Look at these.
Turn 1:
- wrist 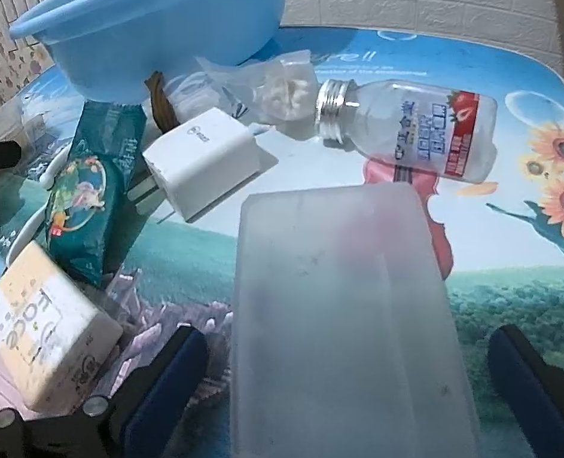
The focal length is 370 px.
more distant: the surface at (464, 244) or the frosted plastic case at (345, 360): The surface at (464, 244)
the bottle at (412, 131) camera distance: 15 cm
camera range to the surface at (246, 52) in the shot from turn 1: 24 cm
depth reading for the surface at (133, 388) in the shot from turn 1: 8 cm
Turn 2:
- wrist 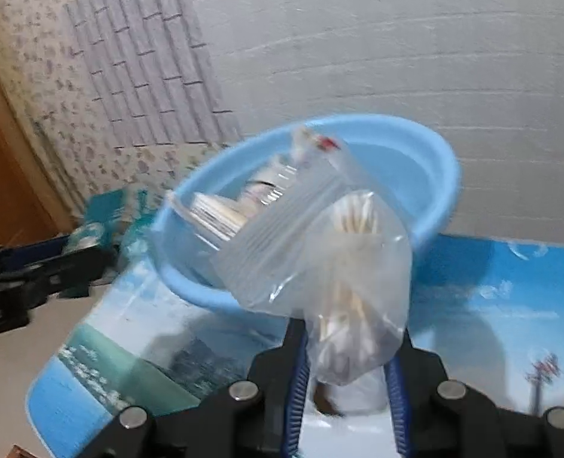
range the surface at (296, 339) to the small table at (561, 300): 24 cm
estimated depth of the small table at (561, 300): 22 cm
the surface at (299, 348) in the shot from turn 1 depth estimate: 12 cm
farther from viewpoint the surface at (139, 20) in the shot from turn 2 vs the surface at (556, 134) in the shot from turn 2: The surface at (139, 20) in the shot from turn 2
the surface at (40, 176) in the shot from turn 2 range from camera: 186 cm
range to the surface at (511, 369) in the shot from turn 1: 8 cm
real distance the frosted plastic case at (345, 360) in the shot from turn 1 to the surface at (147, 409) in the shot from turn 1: 7 cm
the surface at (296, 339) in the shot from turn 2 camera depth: 10 cm
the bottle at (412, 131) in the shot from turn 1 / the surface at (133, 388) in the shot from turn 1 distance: 14 cm
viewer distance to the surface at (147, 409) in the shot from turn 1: 7 cm
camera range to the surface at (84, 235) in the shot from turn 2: 23 cm
